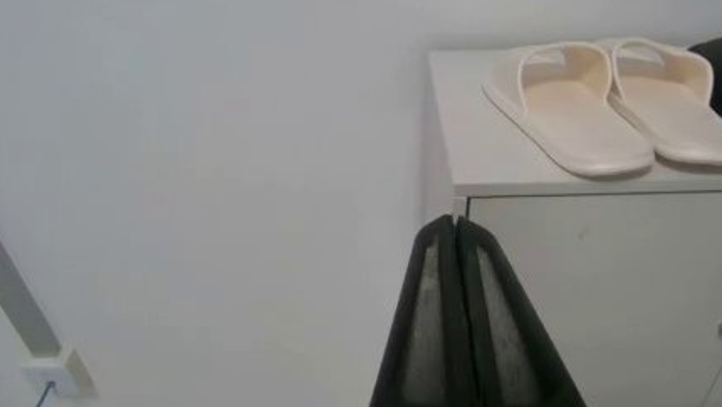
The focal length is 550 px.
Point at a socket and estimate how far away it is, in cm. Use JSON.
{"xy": [62, 370], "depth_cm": 68.0}
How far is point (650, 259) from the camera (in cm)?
34.5
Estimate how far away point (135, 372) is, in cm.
71.8
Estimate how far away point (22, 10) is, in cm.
45.6
